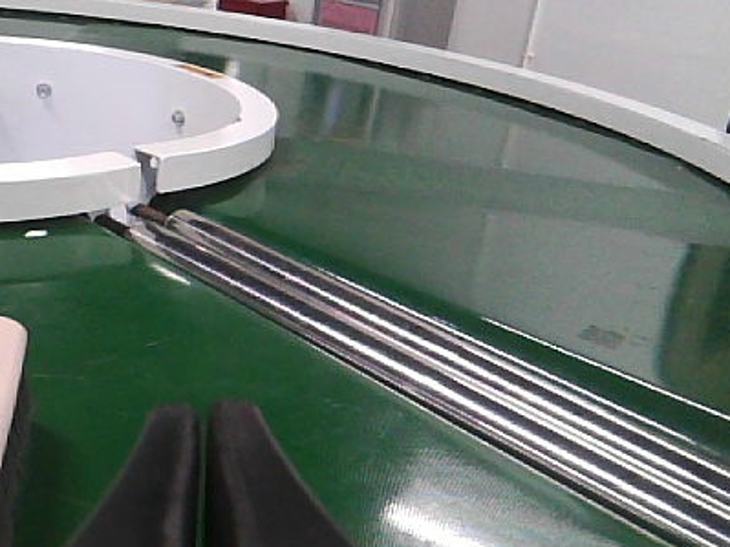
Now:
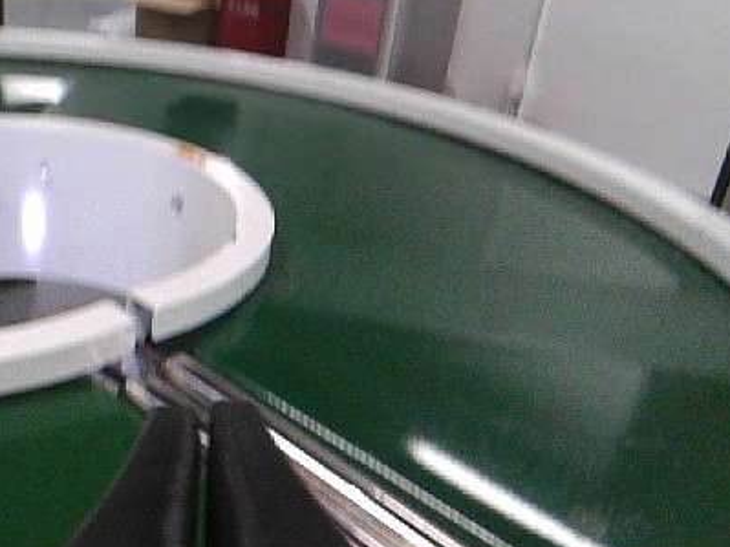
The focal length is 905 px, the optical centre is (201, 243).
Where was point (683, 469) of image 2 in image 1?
[696, 306]
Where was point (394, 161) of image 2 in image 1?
[394, 95]
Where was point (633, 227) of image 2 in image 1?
[635, 146]
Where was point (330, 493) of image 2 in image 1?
[339, 308]
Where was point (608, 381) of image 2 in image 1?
[616, 245]
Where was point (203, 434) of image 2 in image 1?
on the gripper
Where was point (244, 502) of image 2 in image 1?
on the gripper
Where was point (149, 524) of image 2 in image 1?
on the gripper
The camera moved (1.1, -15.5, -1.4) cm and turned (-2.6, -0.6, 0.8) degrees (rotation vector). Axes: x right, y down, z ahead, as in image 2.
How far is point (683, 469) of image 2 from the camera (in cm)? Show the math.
In image 1: (696, 306)
Lens distortion: small
Corrected for the turn = (696, 306) rotated by (2.6, 0.6, -0.8) degrees = (708, 258)
Shift in y = 258 - 469 = -211 px
Pixels from centre = 258 - 243 = 15 px
Depth = (focal length × move down - pixels from centre × move ahead) / shift = (905 × (-15.5) - 15 × (-1.4)) / (-211) = (-14027.5 - (-21)) / (-211) = -14006.5 / (-211) = 66.4 cm
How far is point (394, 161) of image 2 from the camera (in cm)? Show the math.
In image 1: (394, 95)
Lens distortion: small
Corrected for the turn = (394, 95) rotated by (2.6, 0.6, -0.8) degrees = (403, 49)
Shift in y = 49 - 161 = -112 px
Pixels from centre = 49 - 243 = -194 px
Depth = (focal length × move down - pixels from centre × move ahead) / shift = (905 × (-15.5) - (-194) × (-1.4)) / (-112) = (-14027.5 - 271.6) / (-112) = -14299.1 / (-112) = 127.7 cm
